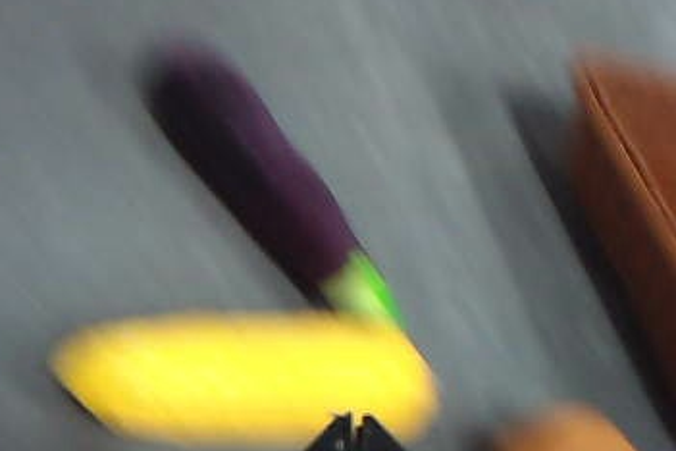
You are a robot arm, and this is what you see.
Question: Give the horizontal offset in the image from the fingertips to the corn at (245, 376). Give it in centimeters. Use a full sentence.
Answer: In the left-right direction, the corn at (245, 376) is displaced from the claw by 3.6cm left.

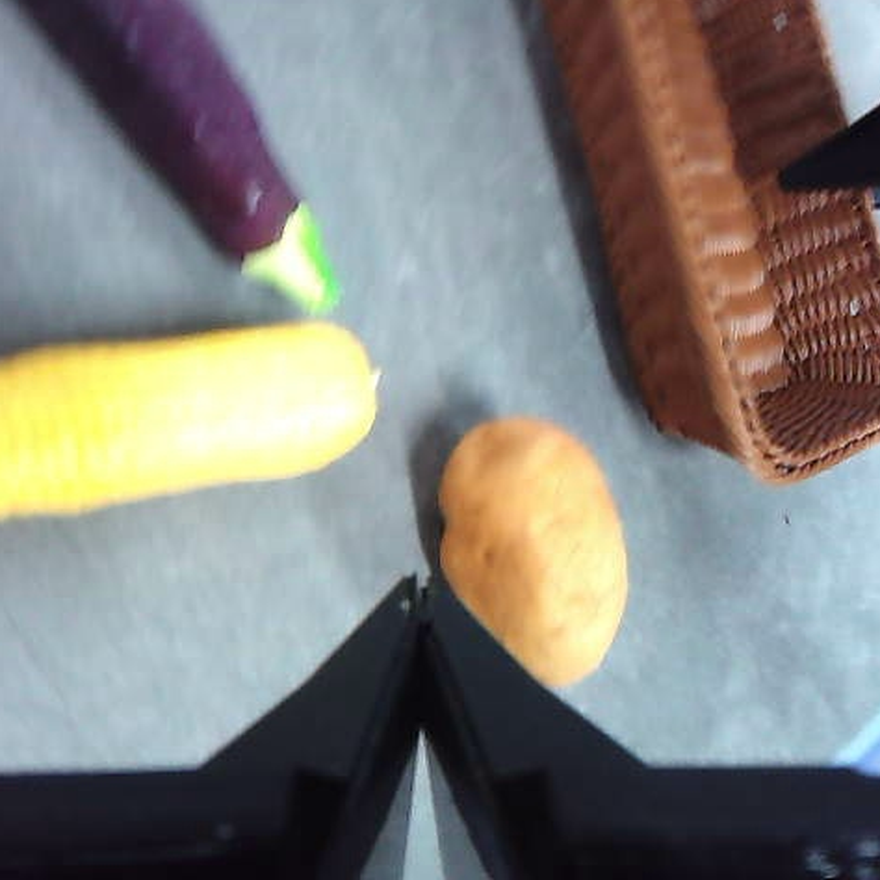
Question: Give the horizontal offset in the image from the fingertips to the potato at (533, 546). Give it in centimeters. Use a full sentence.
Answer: In the left-right direction, the potato at (533, 546) is displaced from the claw by 3.7cm right.

